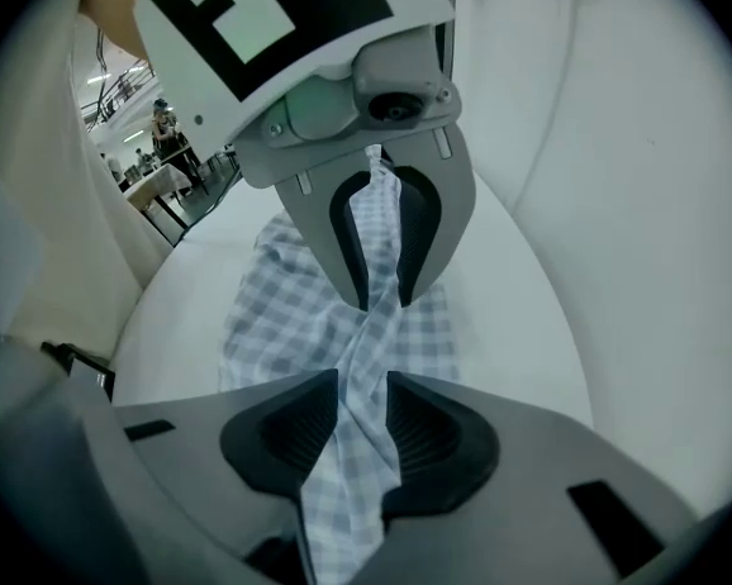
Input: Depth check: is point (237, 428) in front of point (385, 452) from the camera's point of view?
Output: yep
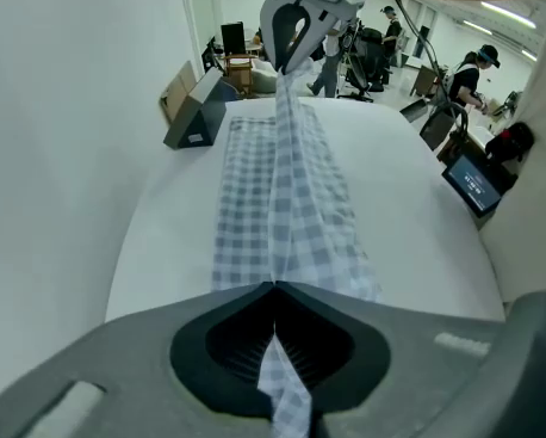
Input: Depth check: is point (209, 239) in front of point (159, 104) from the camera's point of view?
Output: yep
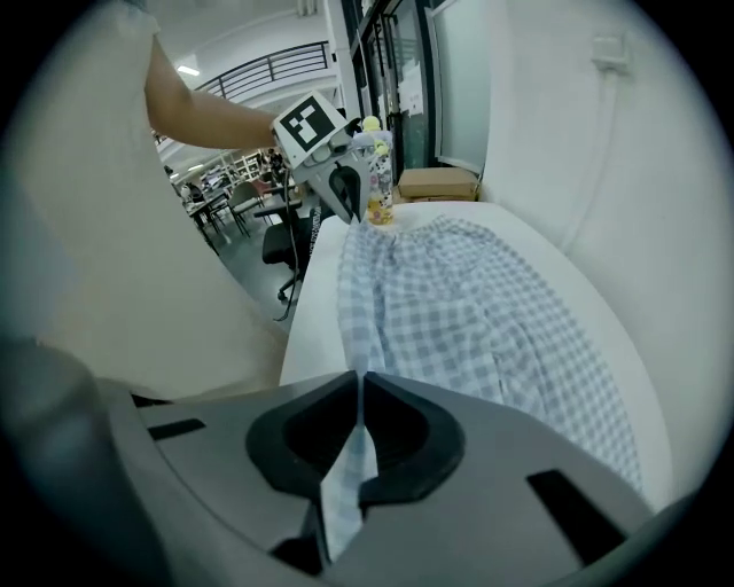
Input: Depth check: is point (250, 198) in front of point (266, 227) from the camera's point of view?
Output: yep
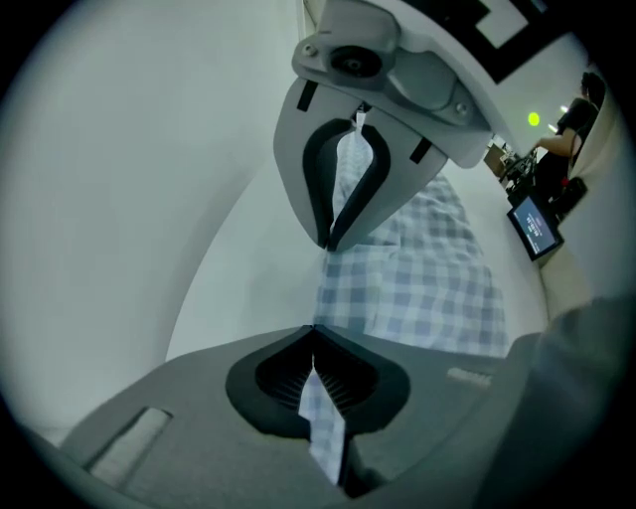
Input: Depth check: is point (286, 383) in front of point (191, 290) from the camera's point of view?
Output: yep
